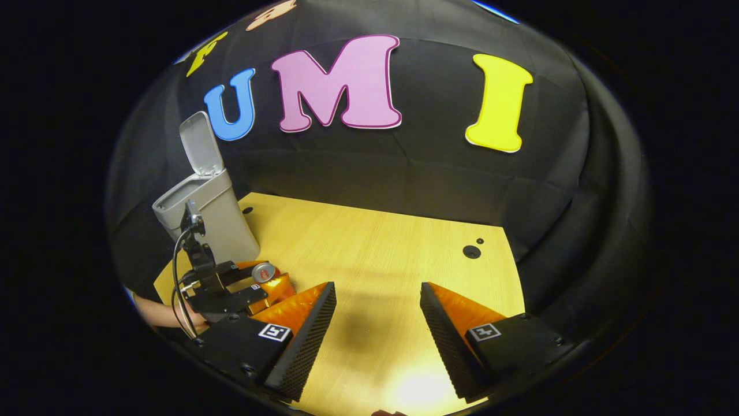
Q: Tell me which of the surface at (509,191) and the surface at (515,297) is more distant from the lens.
A: The surface at (509,191)
Q: Which of the surface at (482,126) or the surface at (251,123) is the shorter distance from the camera?
A: The surface at (482,126)
Q: How much distance separates the camera from the surface at (436,167)?
A: Around 18.2 inches
Q: Is the surface at (417,279) less than 7 inches from the camera?
A: No
Q: distance from the surface at (436,167) to the surface at (515,297)?
A: Around 18.2 inches
Q: I want to know how far the surface at (508,111) is from the camera.
A: Around 11.0 inches
